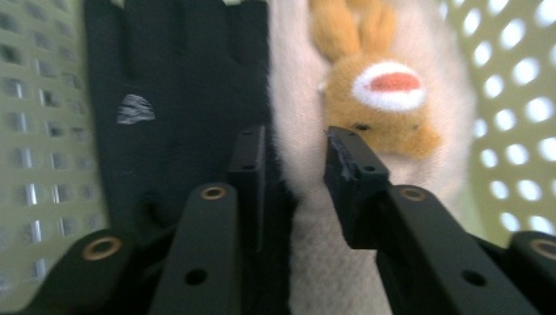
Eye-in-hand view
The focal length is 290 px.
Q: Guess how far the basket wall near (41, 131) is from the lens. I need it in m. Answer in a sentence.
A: Looking through the camera, the basket wall near (41, 131) is about 0.125 metres away.
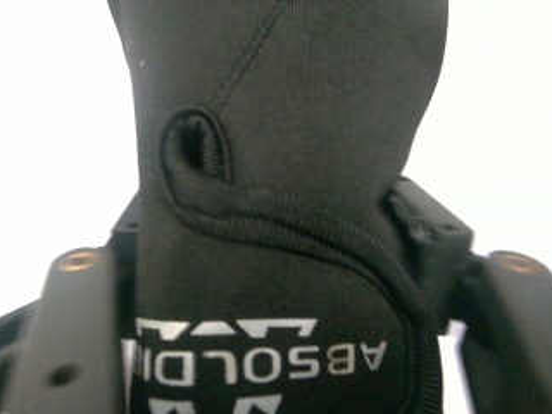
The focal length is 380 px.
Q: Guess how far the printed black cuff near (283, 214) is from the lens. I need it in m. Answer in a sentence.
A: Looking through the camera, the printed black cuff near (283, 214) is about 0.070 metres away.
